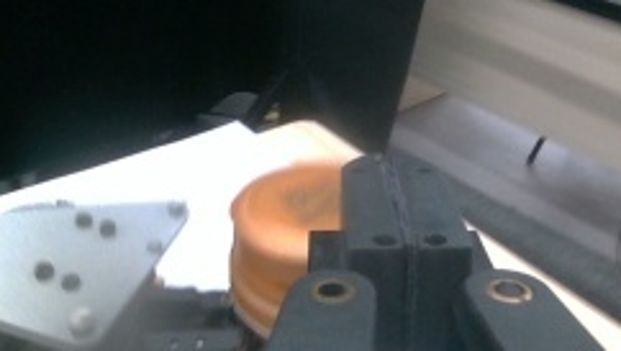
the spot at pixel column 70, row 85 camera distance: 1.030 meters
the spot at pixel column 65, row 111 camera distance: 1.049 meters
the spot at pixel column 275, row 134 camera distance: 0.643 meters
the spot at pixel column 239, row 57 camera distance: 1.242 meters
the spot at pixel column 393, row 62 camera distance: 1.584 meters
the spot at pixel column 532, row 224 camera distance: 1.611 meters
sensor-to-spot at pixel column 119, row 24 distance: 1.030 meters
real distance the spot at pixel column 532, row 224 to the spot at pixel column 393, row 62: 0.623 meters
